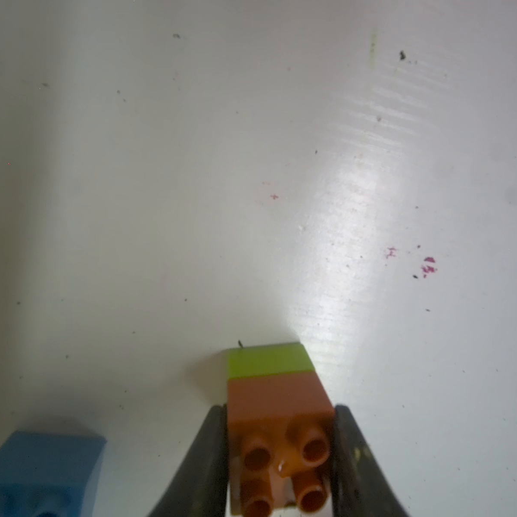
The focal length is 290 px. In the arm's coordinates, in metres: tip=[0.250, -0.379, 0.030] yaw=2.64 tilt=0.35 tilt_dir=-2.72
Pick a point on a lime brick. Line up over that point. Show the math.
Lime brick: pixel (268, 365)
Spot straight below the gripper: (279, 420)
Gap right in the image ≈ -0.002 m
Gap up in the image ≈ 0.014 m
Image right, in the arm's axes = (cos(yaw), sin(yaw)) = (cos(2.64), sin(2.64)) = (-0.877, 0.481)
Image up, in the arm's axes = (-sin(yaw), cos(yaw)) = (-0.481, -0.877)
Move = gap right × image right + gap up × image up = -0.002 × (-0.877, 0.481) + 0.014 × (-0.481, -0.877) = (-0.005, -0.013) m
Goal = tip + move = (0.250, -0.379) + (-0.005, -0.013) = (0.245, -0.392) m
Distance to move = √((-0.005)² + (-0.013)²) = 0.014 m
Lined up already (within 0.02 m)? 0.014 < 0.02, so yes
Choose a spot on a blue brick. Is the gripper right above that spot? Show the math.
Blue brick: pixel (37, 470)
Spot straight below the gripper: (279, 420)
Gap right in the image ≈ -0.077 m
Gap up in the image ≈ -0.012 m
Image right, in the arm's axes = (cos(yaw), sin(yaw)) = (cos(2.64), sin(2.64)) = (-0.877, 0.481)
Image up, in the arm's axes = (-sin(yaw), cos(yaw)) = (-0.481, -0.877)
Move = gap right × image right + gap up × image up = -0.077 × (-0.877, 0.481) + (-0.012) × (-0.481, -0.877) = (0.073, -0.027) m
Goal = tip + move = (0.250, -0.379) + (0.073, -0.027) = (0.323, -0.406) m
Distance to move = √(0.073² + (-0.027)²) = 0.078 m
Lined up (within 0.02 m)? 0.078 ≥ 0.02, so no
